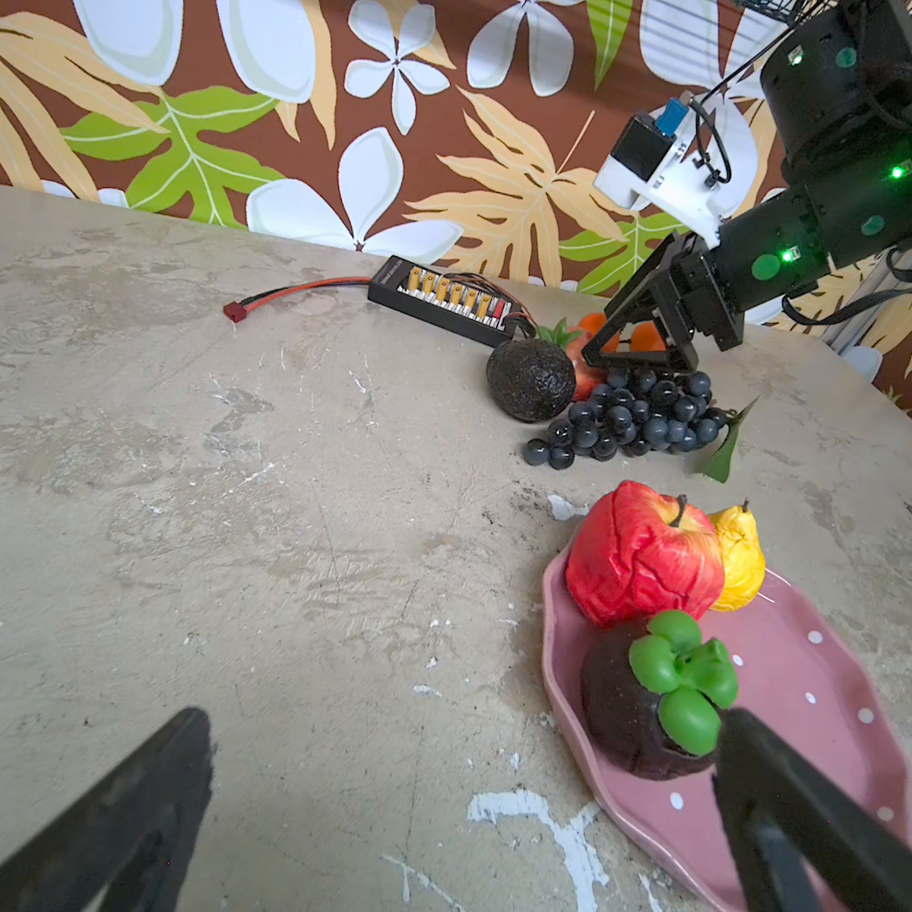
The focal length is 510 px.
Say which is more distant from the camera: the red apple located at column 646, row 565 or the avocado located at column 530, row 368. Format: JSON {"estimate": "avocado"}
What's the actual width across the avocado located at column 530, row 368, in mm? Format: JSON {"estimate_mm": 64}
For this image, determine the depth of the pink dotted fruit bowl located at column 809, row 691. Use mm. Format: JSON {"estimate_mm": 287}
